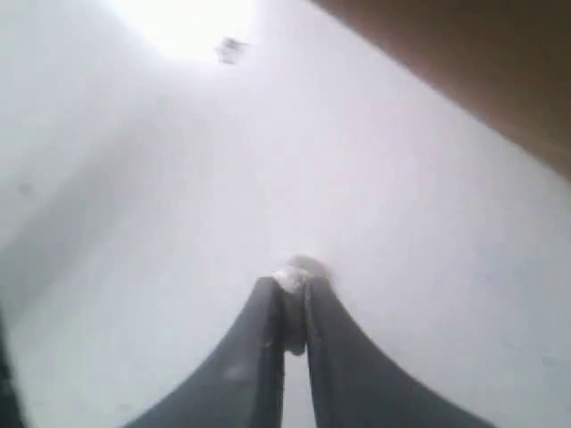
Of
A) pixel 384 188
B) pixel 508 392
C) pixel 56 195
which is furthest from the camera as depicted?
pixel 56 195

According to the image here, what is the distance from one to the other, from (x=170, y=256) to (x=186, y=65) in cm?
15.9

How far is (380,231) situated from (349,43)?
12.9cm

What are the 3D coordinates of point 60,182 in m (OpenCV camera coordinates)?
(-0.197, -0.013, 0.350)

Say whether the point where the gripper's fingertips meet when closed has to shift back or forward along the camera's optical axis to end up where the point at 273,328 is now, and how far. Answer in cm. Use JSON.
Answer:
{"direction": "back", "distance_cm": 3.1}

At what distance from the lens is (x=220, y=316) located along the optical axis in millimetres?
236

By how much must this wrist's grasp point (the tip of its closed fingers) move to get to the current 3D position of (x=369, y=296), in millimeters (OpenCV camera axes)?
(31, 14, 94)

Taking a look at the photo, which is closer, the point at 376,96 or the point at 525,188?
the point at 525,188

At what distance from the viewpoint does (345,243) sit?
0.23 metres

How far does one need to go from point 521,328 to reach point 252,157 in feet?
0.56

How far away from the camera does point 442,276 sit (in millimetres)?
205

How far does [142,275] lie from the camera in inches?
10.64

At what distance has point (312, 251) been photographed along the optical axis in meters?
0.23

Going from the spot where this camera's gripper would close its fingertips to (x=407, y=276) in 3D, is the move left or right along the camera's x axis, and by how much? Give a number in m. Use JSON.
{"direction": "right", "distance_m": 0.048}

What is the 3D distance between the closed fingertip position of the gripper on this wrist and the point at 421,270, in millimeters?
105

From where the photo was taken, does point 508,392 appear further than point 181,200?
No

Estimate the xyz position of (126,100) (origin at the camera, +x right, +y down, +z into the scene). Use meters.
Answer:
(-0.146, -0.081, 0.358)

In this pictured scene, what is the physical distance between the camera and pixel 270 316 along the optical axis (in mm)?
93

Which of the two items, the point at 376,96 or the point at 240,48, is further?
the point at 240,48

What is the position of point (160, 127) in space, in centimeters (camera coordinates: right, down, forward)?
(-10.7, -5.4, 32.6)

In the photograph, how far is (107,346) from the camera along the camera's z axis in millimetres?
268

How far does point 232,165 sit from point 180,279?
7.8cm

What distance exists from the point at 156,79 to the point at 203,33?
0.174 feet

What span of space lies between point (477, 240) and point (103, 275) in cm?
23.0

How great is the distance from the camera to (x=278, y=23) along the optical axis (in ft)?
1.03

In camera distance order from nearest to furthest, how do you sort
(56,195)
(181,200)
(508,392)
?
(508,392), (181,200), (56,195)

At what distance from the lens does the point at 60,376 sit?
276mm
